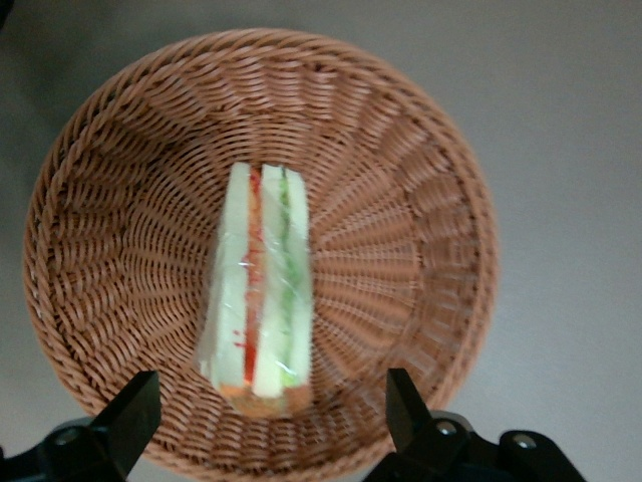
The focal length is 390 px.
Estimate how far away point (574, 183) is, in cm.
29.7
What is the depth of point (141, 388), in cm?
13.0
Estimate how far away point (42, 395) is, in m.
0.30
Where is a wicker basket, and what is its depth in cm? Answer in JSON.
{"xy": [123, 220], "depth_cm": 27.3}
